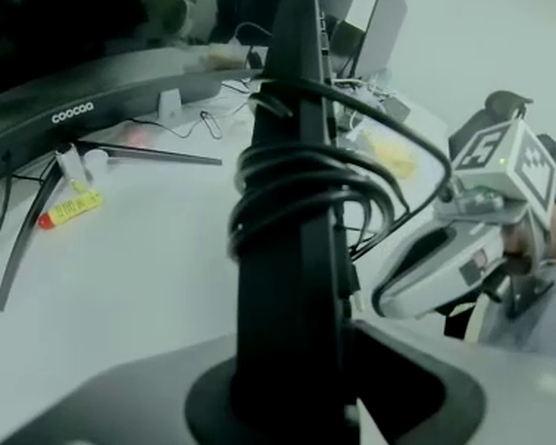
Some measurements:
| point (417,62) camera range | 102cm |
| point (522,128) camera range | 10cm |
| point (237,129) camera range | 41cm |
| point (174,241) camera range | 25cm |
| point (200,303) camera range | 21cm |
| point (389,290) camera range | 14cm |
